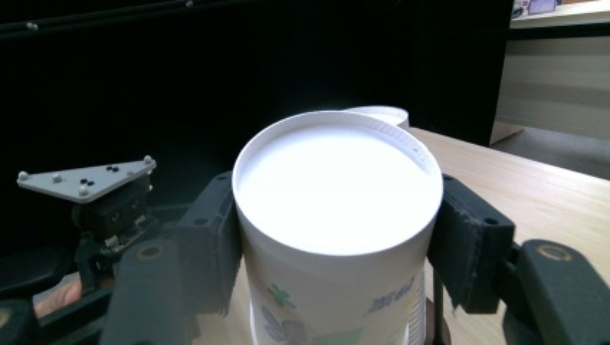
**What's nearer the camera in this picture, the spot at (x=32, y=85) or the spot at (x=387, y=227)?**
spot at (x=387, y=227)

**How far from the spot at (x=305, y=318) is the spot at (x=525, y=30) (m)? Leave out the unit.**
1.340

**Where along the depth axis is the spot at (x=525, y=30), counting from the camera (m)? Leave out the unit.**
1.057

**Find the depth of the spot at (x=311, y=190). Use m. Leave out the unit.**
0.082

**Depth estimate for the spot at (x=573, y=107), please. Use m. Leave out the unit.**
1.309

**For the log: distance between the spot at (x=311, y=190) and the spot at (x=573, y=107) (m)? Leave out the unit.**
1.691

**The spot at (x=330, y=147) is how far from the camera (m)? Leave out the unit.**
0.094

